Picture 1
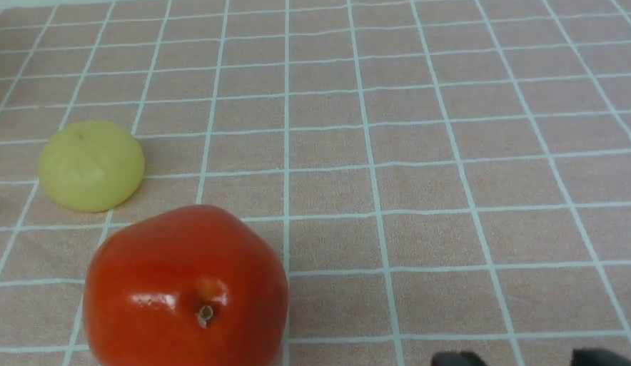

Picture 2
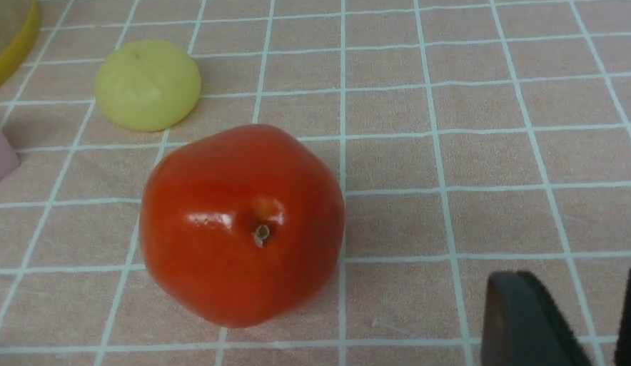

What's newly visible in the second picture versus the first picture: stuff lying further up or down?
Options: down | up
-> down
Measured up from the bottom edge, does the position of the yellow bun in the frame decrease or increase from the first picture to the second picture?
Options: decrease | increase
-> increase
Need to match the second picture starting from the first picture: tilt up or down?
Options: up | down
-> down
